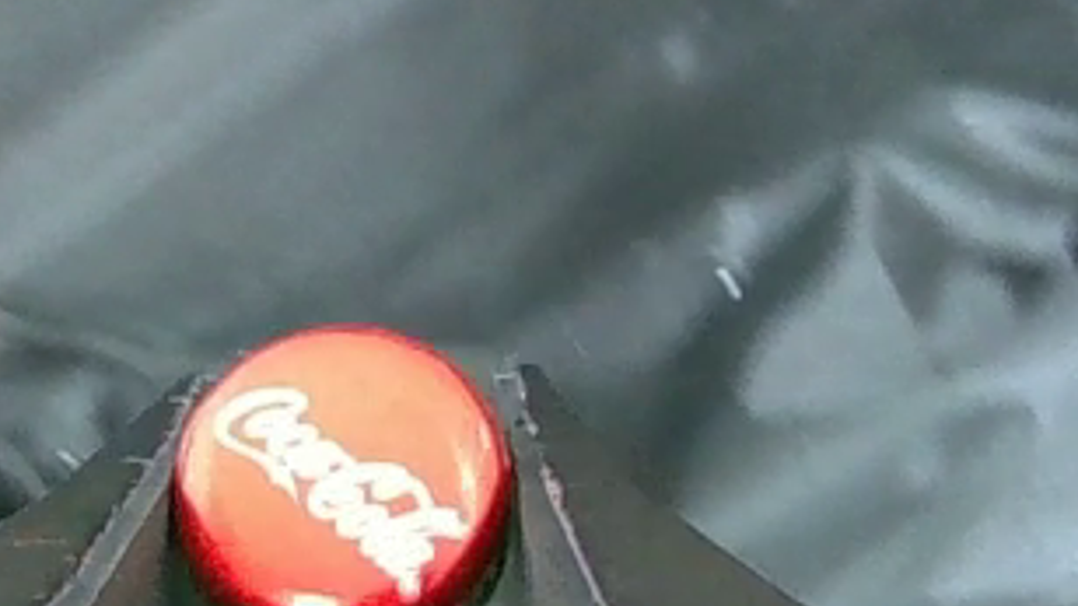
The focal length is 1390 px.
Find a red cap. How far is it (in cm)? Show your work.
Pixel: (341, 481)
Edges: (176, 486), (509, 486)
Apparent span = 509 − 176 = 333 px
True span ≈ 2.6 cm
Depth = focal length × true span / apparent span = 1390 × 2.6 / 333 = 10.9 cm
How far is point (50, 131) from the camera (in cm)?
30.1
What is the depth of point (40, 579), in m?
0.089
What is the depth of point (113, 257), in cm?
30.6
